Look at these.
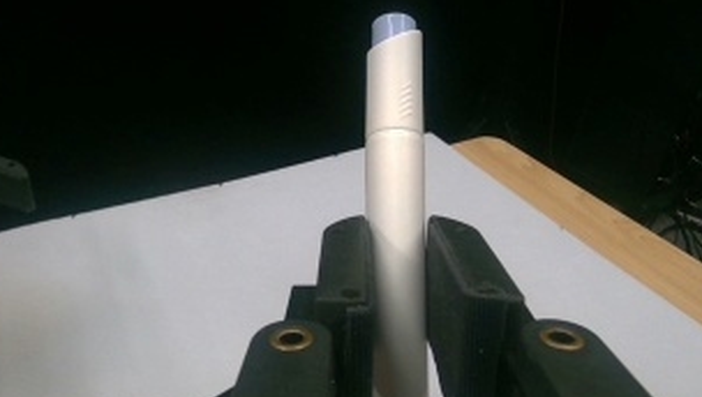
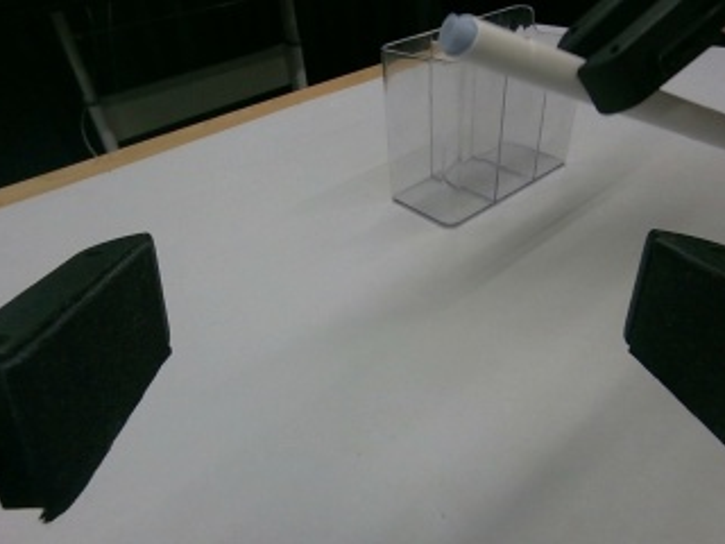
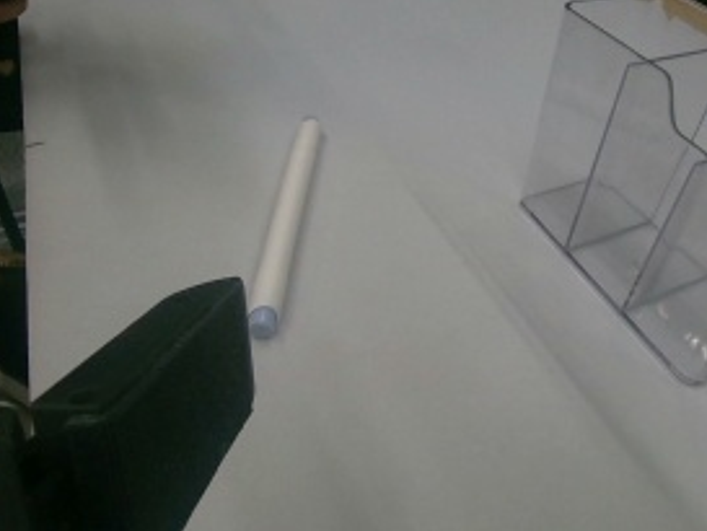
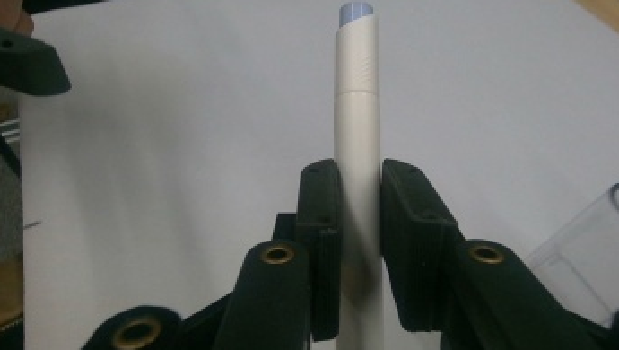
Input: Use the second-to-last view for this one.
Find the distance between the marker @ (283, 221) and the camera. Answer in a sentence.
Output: Looking through the camera, the marker @ (283, 221) is about 26.3 cm away.
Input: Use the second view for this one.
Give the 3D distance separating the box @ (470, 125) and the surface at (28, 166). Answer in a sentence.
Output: The 3D distance between the box @ (470, 125) and the surface at (28, 166) comes to 185.3 cm.
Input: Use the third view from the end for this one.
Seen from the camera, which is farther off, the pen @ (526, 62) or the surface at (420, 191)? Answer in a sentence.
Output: Between the pen @ (526, 62) and the surface at (420, 191), the one lying at greater depth is the surface at (420, 191).
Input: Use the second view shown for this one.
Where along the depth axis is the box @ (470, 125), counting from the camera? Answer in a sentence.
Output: The z-distance from the camera to the box @ (470, 125) is 28.0 cm.
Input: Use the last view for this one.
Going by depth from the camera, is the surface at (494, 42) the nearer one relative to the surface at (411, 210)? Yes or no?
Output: No.
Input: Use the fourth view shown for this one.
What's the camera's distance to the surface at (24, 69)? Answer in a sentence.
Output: Seen from the camera, the surface at (24, 69) lies at a depth of 12.5 cm.
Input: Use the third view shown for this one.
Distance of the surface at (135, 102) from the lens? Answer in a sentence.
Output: Along the camera's viewing axis, the surface at (135, 102) is 34.7 cm out.
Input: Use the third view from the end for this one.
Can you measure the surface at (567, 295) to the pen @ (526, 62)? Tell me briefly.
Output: Straight-line distance, the surface at (567, 295) to the pen @ (526, 62): 13.8 cm.
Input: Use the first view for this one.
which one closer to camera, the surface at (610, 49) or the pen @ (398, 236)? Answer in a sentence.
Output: Between the pen @ (398, 236) and the surface at (610, 49), the nearer to the camera turns out to be the pen @ (398, 236).
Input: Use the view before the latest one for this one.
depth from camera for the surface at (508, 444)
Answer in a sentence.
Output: The camera depth at the surface at (508, 444) is 19.3 cm.
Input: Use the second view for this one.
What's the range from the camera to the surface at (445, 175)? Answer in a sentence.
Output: Looking through the camera, the surface at (445, 175) is about 30.4 cm away.
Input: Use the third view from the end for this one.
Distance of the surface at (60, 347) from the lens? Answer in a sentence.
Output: The surface at (60, 347) is at a depth of 6.1 cm.
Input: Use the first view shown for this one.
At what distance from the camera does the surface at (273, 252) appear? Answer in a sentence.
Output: Seen from the camera, the surface at (273, 252) lies at a depth of 40.2 cm.
